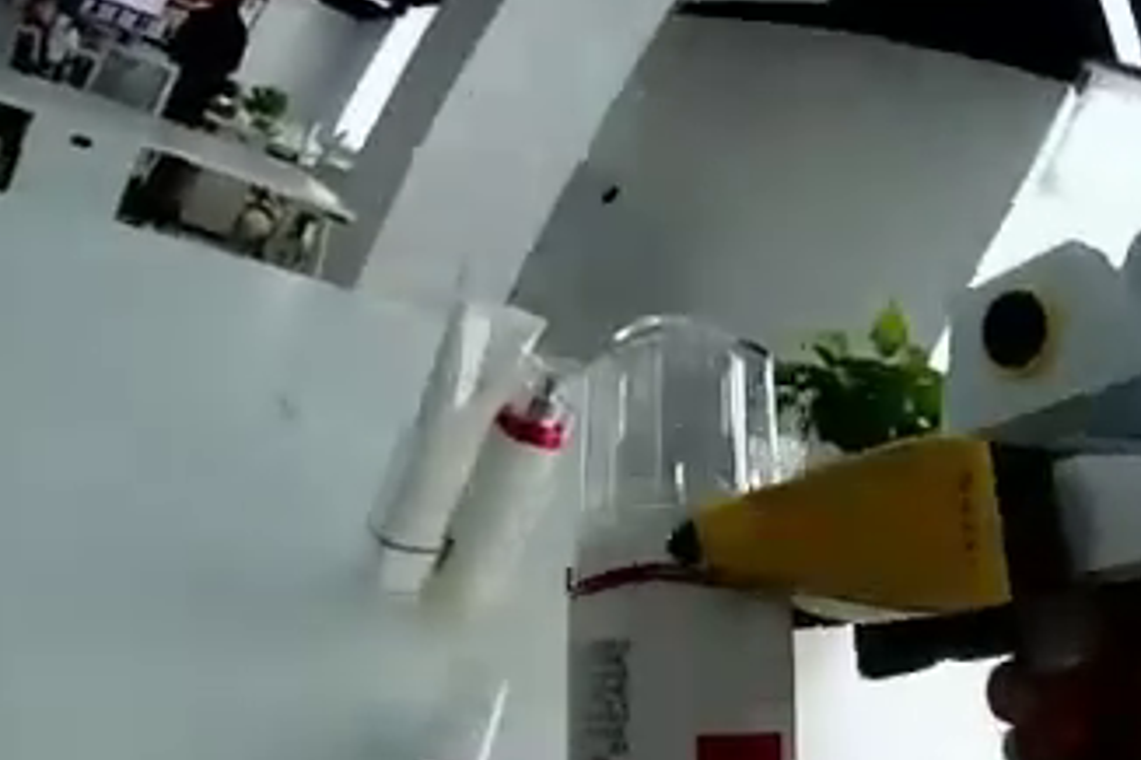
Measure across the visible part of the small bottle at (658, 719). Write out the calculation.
True size ~ 3.1 cm
Edges: (571, 720), (791, 718)
Size in the image = sqrt((791 - 571)**2 + (720 - 718)**2) = 220 px
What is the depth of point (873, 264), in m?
2.771
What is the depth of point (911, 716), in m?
0.640
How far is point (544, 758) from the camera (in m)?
0.357
